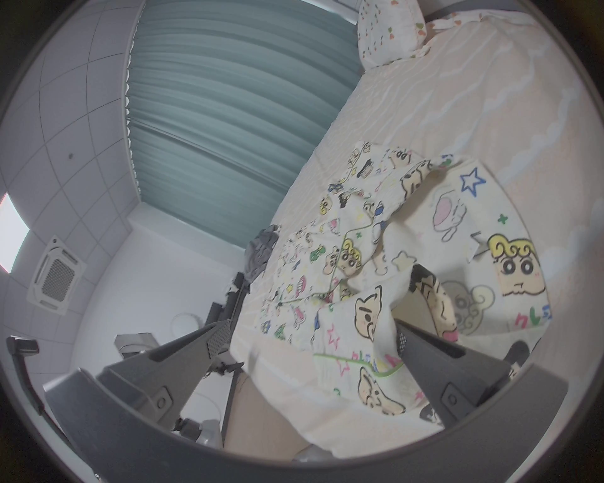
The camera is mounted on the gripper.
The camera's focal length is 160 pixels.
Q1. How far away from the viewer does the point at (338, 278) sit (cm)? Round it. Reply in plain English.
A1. Along the camera's viewing axis, the point at (338, 278) is 21cm out.

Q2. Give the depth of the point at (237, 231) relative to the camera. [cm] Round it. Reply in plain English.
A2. In this image, the depth of the point at (237, 231) is roughly 253cm.

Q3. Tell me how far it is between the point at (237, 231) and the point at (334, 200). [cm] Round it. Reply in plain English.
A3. The direct distance between the point at (237, 231) and the point at (334, 200) works out to 245cm.

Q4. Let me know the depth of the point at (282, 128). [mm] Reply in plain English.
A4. In this image, the depth of the point at (282, 128) is roughly 1304mm.

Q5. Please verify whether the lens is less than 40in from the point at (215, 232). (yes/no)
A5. No

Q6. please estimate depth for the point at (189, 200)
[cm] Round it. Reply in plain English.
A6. The estimated depth of the point at (189, 200) from the camera is 212cm.

